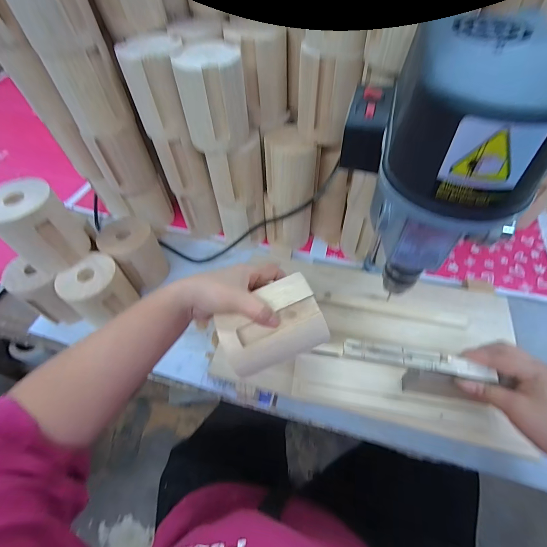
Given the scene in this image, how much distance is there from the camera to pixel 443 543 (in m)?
0.437

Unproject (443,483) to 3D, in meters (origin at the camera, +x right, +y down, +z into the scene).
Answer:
(0.266, 0.328, 0.474)

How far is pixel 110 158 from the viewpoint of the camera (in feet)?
1.512

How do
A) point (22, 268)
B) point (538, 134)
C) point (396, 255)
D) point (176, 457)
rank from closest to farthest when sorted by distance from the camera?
point (538, 134), point (396, 255), point (22, 268), point (176, 457)

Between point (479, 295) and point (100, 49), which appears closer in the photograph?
point (100, 49)

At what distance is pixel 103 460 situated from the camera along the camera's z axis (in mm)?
961

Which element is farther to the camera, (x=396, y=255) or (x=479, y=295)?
(x=479, y=295)

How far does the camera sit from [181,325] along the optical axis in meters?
0.302

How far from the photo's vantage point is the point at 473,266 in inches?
20.22

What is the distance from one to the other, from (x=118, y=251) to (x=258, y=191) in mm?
228

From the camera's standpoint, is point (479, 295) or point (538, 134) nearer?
point (538, 134)

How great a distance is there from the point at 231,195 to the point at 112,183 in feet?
0.680

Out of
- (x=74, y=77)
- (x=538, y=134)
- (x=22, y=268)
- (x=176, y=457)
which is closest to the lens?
(x=538, y=134)

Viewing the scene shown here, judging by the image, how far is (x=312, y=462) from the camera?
3.051 ft

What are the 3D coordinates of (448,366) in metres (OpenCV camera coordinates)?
(0.175, 0.093, 0.303)

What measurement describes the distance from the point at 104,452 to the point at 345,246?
1010 millimetres

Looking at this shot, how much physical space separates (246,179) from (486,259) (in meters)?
0.429

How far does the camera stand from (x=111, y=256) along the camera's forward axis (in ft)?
1.437

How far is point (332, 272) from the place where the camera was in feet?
1.582

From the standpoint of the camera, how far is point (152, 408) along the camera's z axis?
103.5cm

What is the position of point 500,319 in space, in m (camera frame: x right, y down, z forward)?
(0.315, 0.064, 0.421)

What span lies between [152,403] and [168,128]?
94.2 cm

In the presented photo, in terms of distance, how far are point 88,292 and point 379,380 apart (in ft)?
1.281
